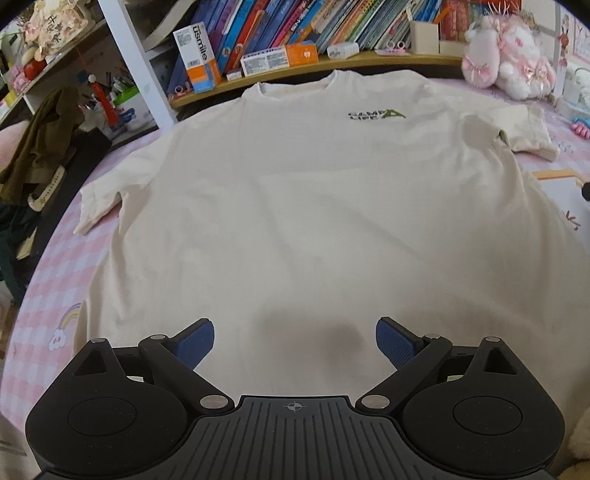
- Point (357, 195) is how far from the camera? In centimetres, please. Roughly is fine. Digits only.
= 23
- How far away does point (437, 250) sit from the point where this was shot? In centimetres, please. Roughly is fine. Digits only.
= 18
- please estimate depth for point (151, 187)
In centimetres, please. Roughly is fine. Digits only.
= 33
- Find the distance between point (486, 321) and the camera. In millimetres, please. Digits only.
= 143
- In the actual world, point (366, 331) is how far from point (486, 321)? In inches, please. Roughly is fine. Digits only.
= 3
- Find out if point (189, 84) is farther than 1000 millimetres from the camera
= No
